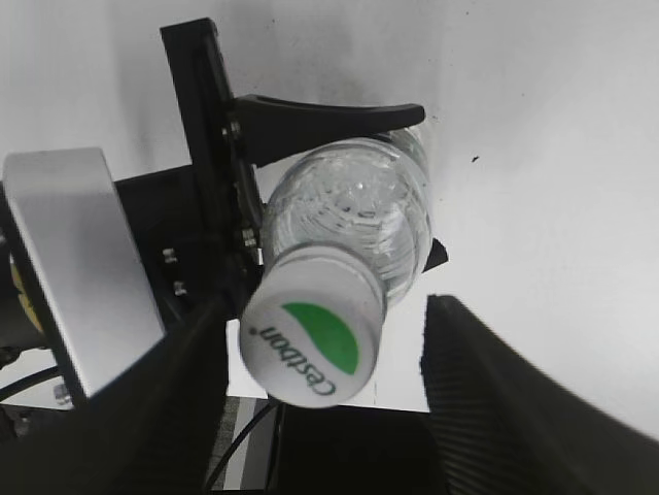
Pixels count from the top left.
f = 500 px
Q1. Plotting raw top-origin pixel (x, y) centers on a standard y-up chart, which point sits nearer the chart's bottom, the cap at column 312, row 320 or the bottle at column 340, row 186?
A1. The bottle.

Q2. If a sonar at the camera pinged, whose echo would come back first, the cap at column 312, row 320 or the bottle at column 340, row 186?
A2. The cap.

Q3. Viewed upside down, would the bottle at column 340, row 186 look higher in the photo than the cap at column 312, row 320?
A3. No.

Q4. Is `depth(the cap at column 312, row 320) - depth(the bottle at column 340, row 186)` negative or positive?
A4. Negative.

